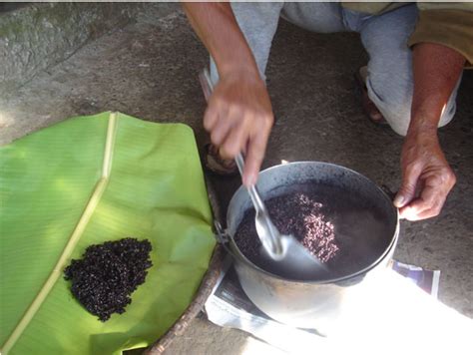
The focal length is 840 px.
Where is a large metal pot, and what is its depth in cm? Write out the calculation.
Position in the image: (352, 237)
Edge pixels: (266, 313), (366, 177)
Span in pixels = √((366 − 266)² + (313 − 177)²) = 169 px
Actual span ≈ 22.7 cm
Distance = focal length × actual span / span in pixels = 840 × 22.7 / 169 = 112.8 cm
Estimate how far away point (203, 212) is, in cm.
121.9
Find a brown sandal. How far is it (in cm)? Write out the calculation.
Position in the image: (366, 100)
Edge pixels: (357, 71), (378, 125)
Span in pixels = √((378 − 357)² + (125 − 71)²) = 58 px
Actual span ≈ 10.5 cm
Distance = focal length × actual span / span in pixels = 840 × 10.5 / 58 = 152.1 cm
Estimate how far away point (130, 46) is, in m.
1.770
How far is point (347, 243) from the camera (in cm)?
115.8
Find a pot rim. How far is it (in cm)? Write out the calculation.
Position in the image: (323, 280)
Edge pixels: (230, 240), (397, 224)
Span in pixels = √((397 − 230)² + (240 − 224)²) = 168 px
Actual span ≈ 21.6 cm
Distance = focal length × actual span / span in pixels = 840 × 21.6 / 168 = 108.0 cm
